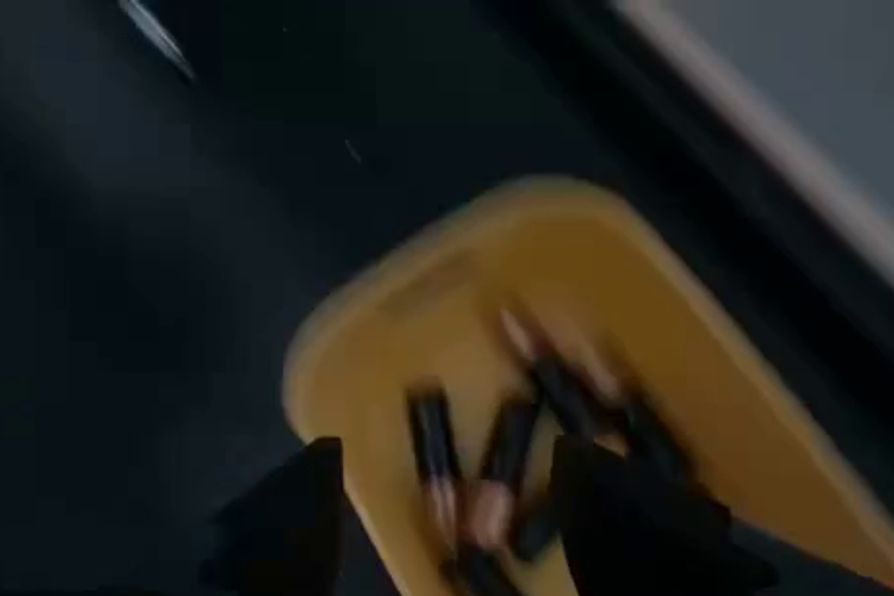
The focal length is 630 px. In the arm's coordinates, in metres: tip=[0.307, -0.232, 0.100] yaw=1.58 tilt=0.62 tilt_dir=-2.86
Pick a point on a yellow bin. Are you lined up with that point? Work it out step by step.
Yellow bin: pixel (551, 241)
Spot straight below the gripper: (472, 481)
Error right in the picture ≈ 0.027 m
Error up in the picture ≈ 0.067 m
Picture right, in the arm's axes = (cos(yaw), sin(yaw)) = (cos(1.58), sin(1.58)) = (-0.009, 1.000)
Picture up, in the arm's axes = (-sin(yaw), cos(yaw)) = (-1.000, -0.009)
Move = error right × picture right + error up × picture up = 0.027 × (-0.009, 1.000) + 0.067 × (-1.000, -0.009) = (-0.067, 0.026) m
Goal = tip + move = (0.307, -0.232) + (-0.067, 0.026) = (0.240, -0.206) m
Length of the move = √((-0.067)² + 0.026²) = 0.072 m
Lined up (within 0.02 m)? 0.072 ≥ 0.02, so no
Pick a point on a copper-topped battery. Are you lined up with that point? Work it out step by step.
Copper-topped battery: pixel (425, 398)
Spot straight below the gripper: (472, 481)
Error right in the picture ≈ -0.015 m
Error up in the picture ≈ 0.027 m
Picture right, in the arm's axes = (cos(yaw), sin(yaw)) = (cos(1.58), sin(1.58)) = (-0.009, 1.000)
Picture up, in the arm's axes = (-sin(yaw), cos(yaw)) = (-1.000, -0.009)
Move = error right × picture right + error up × picture up = -0.015 × (-0.009, 1.000) + 0.027 × (-1.000, -0.009) = (-0.027, -0.015) m
Goal = tip + move = (0.307, -0.232) + (-0.027, -0.015) = (0.280, -0.247) m
Length of the move = √((-0.027)² + (-0.015)²) = 0.031 m
Lined up (within 0.02 m)? 0.031 ≥ 0.02, so no
